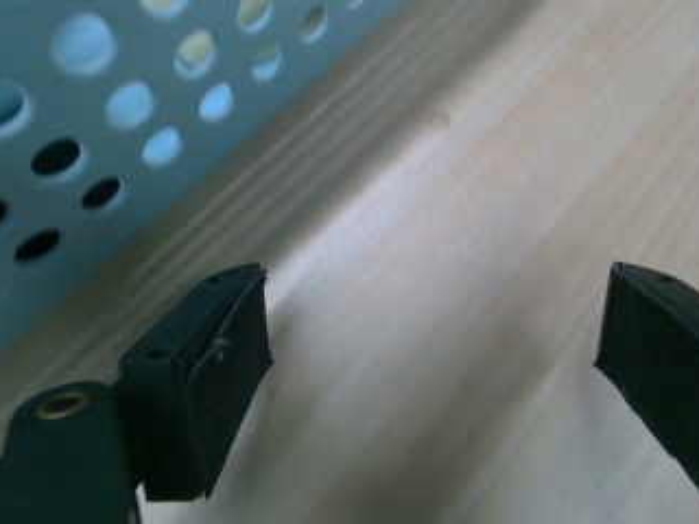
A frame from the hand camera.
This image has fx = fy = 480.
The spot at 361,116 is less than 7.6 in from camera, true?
Yes
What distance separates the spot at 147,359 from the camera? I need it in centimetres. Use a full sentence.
The depth of the spot at 147,359 is 6.5 cm.
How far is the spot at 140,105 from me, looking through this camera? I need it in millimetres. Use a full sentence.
The spot at 140,105 appears at a camera distance of 89 mm.
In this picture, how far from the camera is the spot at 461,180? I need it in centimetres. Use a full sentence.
The range from the camera to the spot at 461,180 is 12.5 cm.
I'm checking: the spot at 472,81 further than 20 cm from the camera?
No
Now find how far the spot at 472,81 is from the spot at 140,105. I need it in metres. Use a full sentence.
The actual distance between the spot at 140,105 and the spot at 472,81 is close to 0.088 m.
